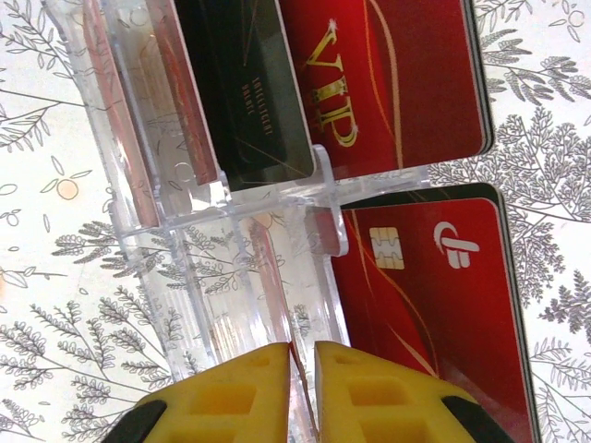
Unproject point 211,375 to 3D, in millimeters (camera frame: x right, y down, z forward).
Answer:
(-18, 31, 73)

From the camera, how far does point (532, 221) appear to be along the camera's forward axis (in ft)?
0.631

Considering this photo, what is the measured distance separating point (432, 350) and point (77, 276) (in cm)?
16.1

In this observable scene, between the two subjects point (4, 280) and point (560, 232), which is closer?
point (4, 280)

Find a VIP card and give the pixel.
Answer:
(388, 83)

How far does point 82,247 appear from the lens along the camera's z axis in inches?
6.64

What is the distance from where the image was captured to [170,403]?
0.207 ft

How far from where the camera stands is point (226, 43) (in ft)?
0.325

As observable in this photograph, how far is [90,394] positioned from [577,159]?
0.280 meters

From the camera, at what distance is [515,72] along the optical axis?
0.181m

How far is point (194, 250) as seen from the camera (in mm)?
175

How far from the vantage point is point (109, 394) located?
0.587ft

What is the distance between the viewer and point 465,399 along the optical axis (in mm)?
62

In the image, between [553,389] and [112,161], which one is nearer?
[112,161]

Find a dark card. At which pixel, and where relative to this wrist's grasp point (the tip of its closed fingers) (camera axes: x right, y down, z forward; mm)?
[245, 92], offset (-16, -71, 5)

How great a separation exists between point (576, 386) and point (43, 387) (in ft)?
0.950

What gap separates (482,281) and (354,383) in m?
0.034

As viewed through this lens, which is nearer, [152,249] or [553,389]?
[152,249]

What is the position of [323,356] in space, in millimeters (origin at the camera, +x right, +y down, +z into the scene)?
(6, 30, 79)

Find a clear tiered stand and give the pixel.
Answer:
(203,268)
